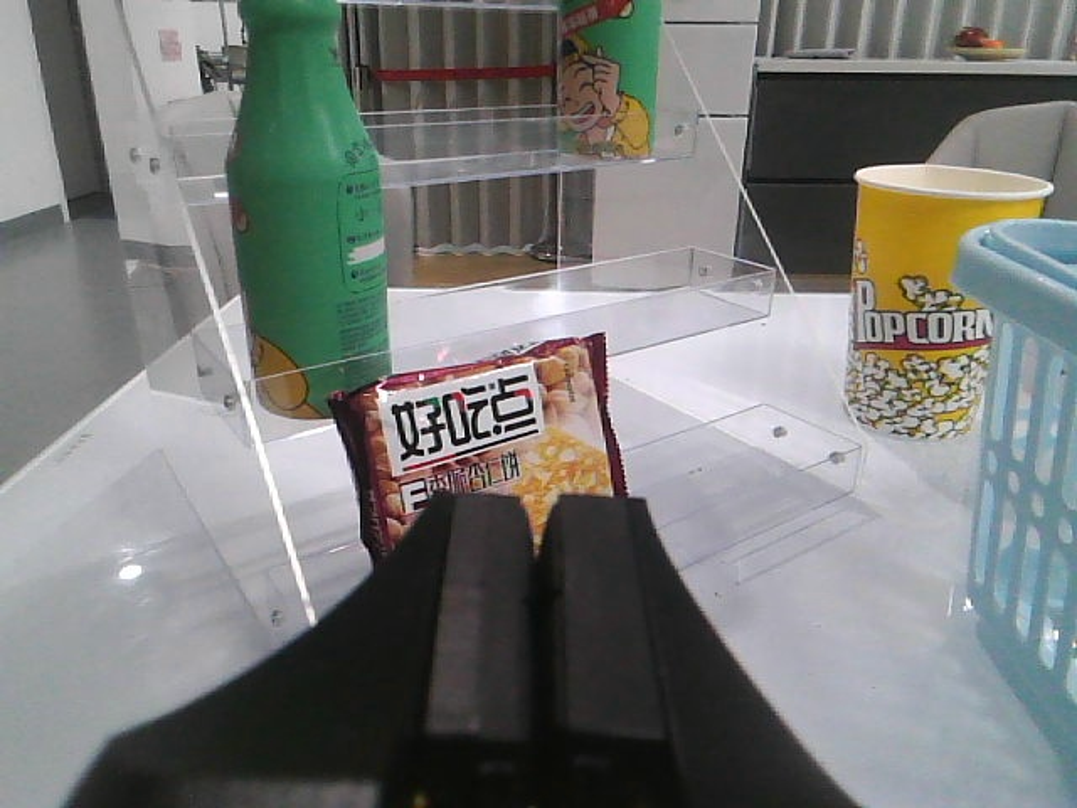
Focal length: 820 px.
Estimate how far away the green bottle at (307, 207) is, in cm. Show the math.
True span ~ 6.4 cm
Edge pixels: (231, 212), (382, 203)
Span in pixels = sqrt((382 - 231)**2 + (212 - 203)**2) = 151 px
Depth = focal length * true span / span in pixels = 820 * 6.4 / 151 = 34.8 cm
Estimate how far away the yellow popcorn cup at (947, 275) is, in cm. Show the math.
True span ~ 19.6 cm
Edge pixels: (937, 439), (955, 167)
Span in pixels = sqrt((955 - 937)**2 + (439 - 167)**2) = 273 px
Depth = focal length * true span / span in pixels = 820 * 19.6 / 273 = 58.9 cm
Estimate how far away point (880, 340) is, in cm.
57.6
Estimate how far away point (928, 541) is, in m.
0.474
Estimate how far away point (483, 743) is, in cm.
7.0
